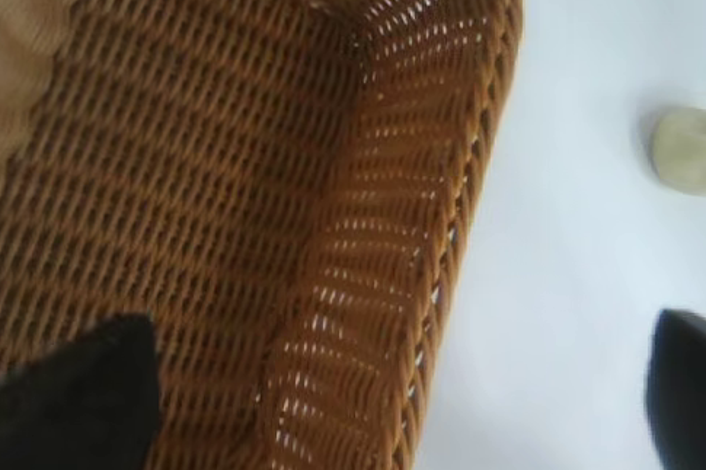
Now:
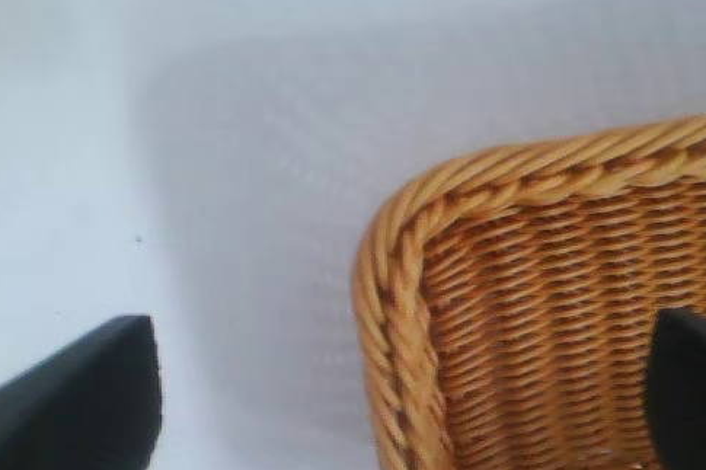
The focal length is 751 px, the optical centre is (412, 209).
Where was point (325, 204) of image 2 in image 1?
out of view
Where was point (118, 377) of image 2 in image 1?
on the gripper
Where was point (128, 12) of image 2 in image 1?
out of view
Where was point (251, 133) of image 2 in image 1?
out of view
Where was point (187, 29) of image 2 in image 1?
out of view
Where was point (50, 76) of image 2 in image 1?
out of view
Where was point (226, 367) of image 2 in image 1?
out of view
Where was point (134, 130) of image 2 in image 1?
out of view
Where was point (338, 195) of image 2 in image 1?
out of view
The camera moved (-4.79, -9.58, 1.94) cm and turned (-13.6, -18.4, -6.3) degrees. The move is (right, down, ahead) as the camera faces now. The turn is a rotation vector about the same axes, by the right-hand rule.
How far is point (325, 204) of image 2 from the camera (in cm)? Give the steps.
Match in image 1: out of view, so can't triangulate
Estimated depth ~ 29.0 cm
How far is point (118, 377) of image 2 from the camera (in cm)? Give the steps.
Match in image 1: it moves with the camera, so can't triangulate
Estimated depth ~ 10.7 cm
